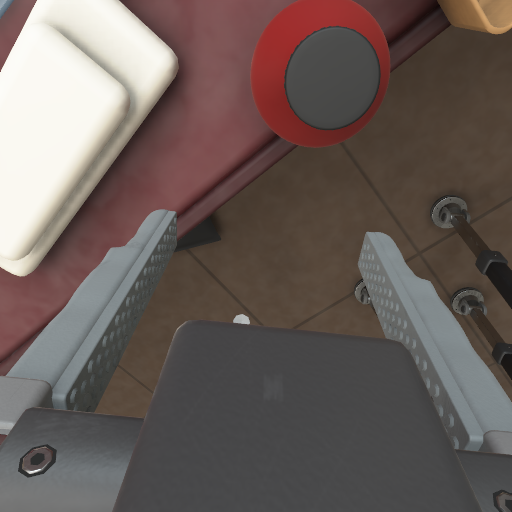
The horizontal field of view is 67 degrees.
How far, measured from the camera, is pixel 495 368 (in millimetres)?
1361

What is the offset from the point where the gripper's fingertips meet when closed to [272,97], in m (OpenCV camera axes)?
(0.002, -0.066, 0.010)

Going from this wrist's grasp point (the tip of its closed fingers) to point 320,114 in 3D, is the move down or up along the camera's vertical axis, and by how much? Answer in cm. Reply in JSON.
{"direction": "up", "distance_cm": 4.4}

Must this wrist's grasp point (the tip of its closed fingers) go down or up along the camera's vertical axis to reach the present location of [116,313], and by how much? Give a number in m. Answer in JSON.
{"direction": "down", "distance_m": 0.023}

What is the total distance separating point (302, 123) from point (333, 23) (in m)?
0.041

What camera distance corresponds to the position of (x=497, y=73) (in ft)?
3.038

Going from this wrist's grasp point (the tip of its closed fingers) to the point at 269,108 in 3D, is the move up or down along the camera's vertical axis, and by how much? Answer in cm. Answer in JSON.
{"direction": "up", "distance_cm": 6.4}

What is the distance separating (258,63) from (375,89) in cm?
7.1

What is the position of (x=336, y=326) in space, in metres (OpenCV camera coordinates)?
(0.274, 0.240, 1.306)

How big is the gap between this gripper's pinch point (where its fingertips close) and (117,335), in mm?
84

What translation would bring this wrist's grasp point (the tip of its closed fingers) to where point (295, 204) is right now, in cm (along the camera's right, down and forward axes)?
(10.8, -14.1, 93.9)

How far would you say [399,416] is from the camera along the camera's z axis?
0.130 ft

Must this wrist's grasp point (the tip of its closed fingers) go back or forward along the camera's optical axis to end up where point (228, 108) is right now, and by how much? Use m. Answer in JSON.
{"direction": "forward", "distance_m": 0.125}

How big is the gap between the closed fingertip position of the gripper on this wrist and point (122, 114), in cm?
15.2

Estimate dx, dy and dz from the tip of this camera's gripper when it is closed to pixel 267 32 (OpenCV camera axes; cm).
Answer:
(-0.1, -9.7, 1.1)

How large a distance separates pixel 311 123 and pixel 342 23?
0.054 meters

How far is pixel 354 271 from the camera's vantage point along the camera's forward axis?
3.944 ft

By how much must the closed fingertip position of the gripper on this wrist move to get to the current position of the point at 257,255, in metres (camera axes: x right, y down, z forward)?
(-0.001, 0.006, 1.023)

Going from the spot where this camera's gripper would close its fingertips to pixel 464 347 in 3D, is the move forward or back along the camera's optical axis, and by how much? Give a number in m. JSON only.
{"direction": "back", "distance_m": 0.067}

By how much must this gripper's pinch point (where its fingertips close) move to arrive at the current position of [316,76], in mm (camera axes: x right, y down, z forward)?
(15, -56, -33)
